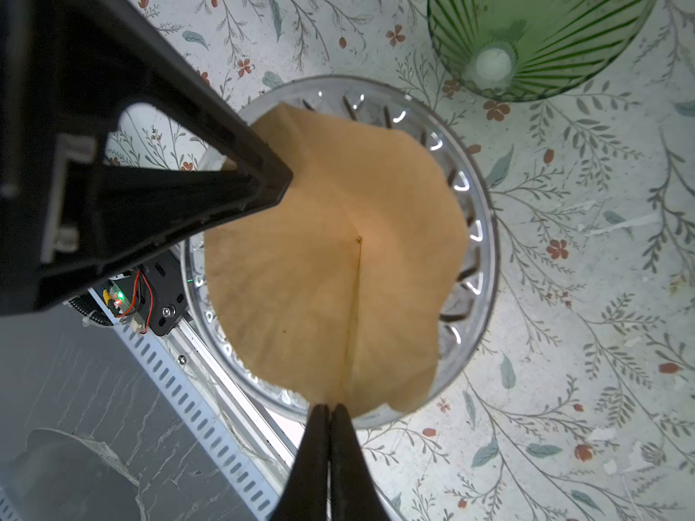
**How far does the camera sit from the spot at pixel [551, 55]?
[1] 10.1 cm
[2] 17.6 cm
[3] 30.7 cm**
[2] 17.6 cm

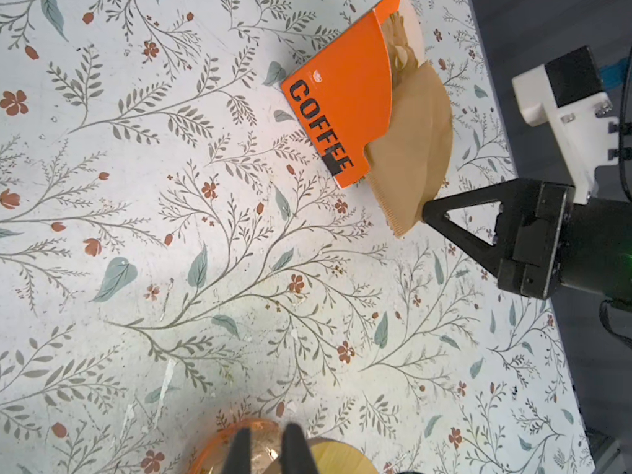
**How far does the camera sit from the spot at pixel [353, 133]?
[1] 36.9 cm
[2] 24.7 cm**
[1] 36.9 cm

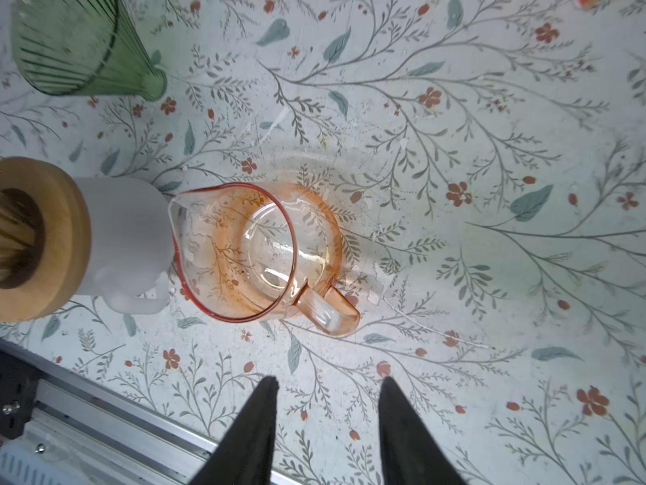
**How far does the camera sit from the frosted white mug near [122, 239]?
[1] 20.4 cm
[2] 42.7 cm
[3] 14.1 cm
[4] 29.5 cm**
[1] 20.4 cm

